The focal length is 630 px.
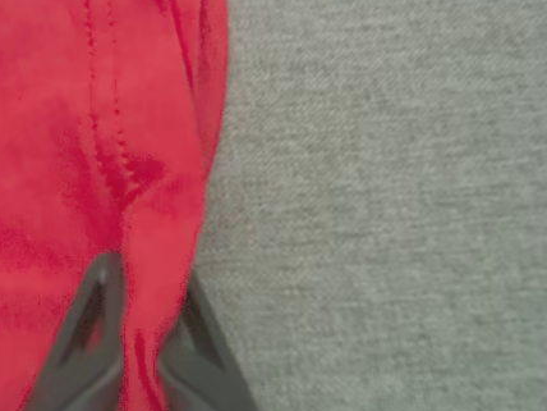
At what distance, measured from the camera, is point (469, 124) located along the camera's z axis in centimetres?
12.0

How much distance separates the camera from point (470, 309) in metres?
0.102

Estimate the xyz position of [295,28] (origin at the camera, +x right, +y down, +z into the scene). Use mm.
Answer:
(4, -35, 129)

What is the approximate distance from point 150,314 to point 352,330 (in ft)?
0.100

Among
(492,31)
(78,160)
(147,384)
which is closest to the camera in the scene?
(147,384)

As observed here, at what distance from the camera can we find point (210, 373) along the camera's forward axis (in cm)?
7.7

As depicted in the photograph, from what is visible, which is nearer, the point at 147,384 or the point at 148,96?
the point at 147,384

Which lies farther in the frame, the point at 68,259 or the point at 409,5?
the point at 409,5

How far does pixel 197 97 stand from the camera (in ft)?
0.382

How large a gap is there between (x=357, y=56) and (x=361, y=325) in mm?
53

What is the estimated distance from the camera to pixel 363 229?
0.353 feet

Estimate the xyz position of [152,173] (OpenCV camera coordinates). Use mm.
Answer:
(-20, -5, 105)

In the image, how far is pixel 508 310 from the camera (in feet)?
0.335

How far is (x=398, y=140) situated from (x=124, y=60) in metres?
0.051

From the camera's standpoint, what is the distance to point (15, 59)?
117mm

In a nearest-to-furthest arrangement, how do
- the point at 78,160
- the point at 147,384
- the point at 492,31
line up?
the point at 147,384 < the point at 78,160 < the point at 492,31

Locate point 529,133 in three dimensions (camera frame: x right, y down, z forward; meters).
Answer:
(0.042, -0.012, 0.120)

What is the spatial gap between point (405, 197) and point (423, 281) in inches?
0.58

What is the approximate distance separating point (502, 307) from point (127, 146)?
0.206 feet

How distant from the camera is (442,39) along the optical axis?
0.130 m

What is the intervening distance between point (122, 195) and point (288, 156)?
0.097 ft

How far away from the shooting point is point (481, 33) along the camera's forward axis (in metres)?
0.132
